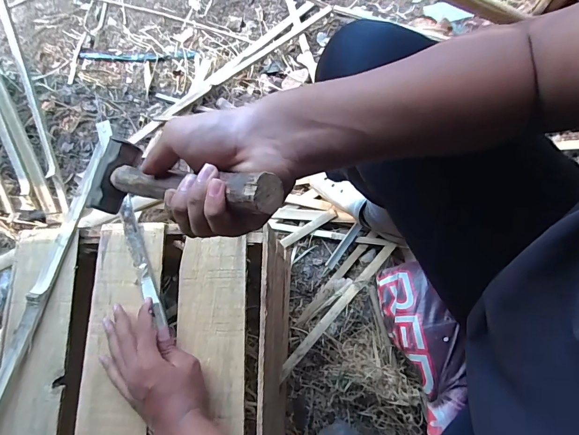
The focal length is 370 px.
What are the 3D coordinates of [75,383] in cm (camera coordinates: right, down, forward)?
(-28.3, 22.0, 49.6)

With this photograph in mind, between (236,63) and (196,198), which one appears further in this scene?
(236,63)

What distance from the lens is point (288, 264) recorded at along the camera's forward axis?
2.567 ft

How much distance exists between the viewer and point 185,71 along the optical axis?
992mm

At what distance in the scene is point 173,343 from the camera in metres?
0.47

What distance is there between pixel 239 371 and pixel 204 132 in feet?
1.11

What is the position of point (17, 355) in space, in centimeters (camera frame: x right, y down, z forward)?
(-35.7, 18.0, 49.1)

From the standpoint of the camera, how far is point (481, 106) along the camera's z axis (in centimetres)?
29.2

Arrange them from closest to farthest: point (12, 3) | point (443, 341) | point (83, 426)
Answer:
point (83, 426) → point (443, 341) → point (12, 3)

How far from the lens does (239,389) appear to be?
1.559 feet

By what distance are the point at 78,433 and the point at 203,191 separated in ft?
1.36

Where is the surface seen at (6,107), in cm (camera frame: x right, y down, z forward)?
(-55.3, -21.5, 73.2)

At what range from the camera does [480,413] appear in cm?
32.7

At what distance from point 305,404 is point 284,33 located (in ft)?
2.98

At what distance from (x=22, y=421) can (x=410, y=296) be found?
567 mm

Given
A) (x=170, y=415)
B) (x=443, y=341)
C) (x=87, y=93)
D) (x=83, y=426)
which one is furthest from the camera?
(x=87, y=93)

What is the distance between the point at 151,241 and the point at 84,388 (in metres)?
0.20

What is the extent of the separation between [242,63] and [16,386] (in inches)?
32.35

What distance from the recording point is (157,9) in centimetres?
105.2

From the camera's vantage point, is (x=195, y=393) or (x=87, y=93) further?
(x=87, y=93)

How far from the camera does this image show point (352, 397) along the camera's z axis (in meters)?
0.76

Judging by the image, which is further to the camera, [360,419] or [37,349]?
[360,419]

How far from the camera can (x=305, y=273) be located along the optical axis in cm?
85.4
